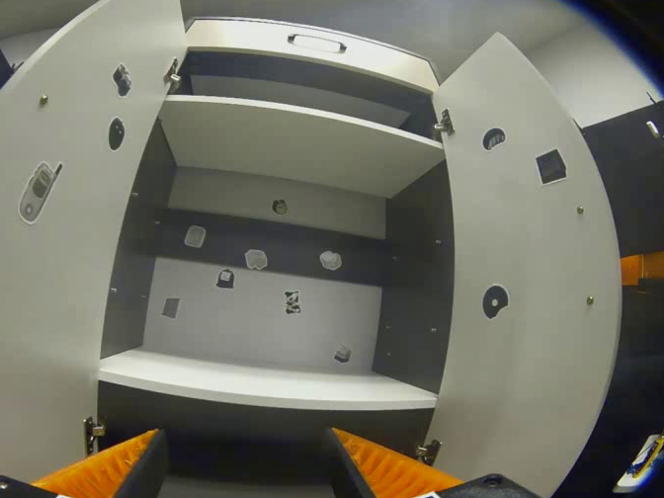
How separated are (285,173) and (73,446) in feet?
2.11

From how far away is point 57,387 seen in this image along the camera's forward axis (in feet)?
0.56

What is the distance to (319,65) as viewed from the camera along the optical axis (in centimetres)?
51.2

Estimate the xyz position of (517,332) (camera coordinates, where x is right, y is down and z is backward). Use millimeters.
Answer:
(221, 96, -309)

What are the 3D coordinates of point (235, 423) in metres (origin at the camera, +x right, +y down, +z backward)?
(-0.170, 0.387, -0.508)

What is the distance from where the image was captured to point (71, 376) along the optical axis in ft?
0.65

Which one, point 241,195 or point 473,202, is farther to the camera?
point 241,195

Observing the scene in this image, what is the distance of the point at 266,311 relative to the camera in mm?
607

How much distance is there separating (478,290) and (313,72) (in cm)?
51.2

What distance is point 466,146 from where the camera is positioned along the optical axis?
17.89 inches

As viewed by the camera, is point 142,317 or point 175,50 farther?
point 142,317

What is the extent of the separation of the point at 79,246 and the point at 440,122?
594mm

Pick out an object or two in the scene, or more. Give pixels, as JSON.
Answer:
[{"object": "grey cabinet", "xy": [270, 377]}]

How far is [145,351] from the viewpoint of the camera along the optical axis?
0.47 m

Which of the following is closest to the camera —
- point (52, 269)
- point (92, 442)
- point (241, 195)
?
point (52, 269)

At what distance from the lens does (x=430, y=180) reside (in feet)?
1.89

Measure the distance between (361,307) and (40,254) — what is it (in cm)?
60.5

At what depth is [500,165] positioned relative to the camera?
0.38 metres
